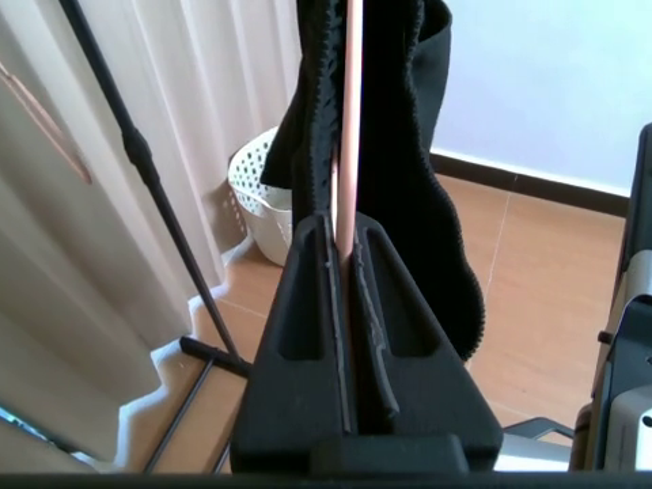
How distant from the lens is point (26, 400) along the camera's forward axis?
0.814 meters

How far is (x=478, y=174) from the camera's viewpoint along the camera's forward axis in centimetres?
169.0

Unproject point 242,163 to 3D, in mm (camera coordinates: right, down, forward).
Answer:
(-273, -262, 1422)

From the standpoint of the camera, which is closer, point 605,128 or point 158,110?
point 158,110

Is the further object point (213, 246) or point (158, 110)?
point (213, 246)

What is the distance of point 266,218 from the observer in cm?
129.4

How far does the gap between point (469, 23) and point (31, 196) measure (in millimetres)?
1248

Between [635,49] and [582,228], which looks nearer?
[635,49]

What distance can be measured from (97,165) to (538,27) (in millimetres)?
1210

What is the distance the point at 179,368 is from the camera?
4.250 ft

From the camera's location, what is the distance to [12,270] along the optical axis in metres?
0.735

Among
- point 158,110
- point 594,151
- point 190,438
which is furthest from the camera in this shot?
point 594,151

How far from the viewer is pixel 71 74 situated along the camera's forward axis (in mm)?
769

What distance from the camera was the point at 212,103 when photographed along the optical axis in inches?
45.36

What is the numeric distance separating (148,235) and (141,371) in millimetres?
361

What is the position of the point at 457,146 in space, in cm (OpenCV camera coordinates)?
(49.2, -37.1, 168.6)

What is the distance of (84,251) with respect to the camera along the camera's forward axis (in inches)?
36.41

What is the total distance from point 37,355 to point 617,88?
5.360ft

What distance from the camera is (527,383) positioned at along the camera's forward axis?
120.8 centimetres

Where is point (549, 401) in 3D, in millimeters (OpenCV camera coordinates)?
(585, 413, 1173)

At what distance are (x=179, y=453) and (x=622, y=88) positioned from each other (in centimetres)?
159.7

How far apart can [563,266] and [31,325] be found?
1.474m

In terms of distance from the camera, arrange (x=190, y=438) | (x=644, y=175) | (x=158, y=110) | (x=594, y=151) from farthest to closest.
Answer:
1. (x=594, y=151)
2. (x=190, y=438)
3. (x=158, y=110)
4. (x=644, y=175)
